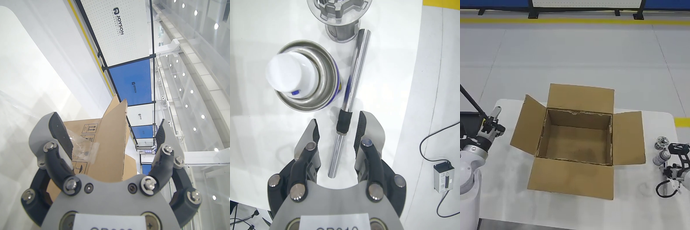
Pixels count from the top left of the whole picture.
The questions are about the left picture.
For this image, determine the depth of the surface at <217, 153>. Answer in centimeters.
About 572.2 cm.

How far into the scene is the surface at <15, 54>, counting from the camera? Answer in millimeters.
About 241 mm.

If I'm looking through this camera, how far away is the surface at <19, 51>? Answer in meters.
About 0.250 m.

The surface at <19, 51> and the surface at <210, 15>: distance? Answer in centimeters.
About 1027.9 cm.

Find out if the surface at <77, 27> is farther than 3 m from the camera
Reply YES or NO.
NO.

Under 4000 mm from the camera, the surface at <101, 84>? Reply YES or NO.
YES.

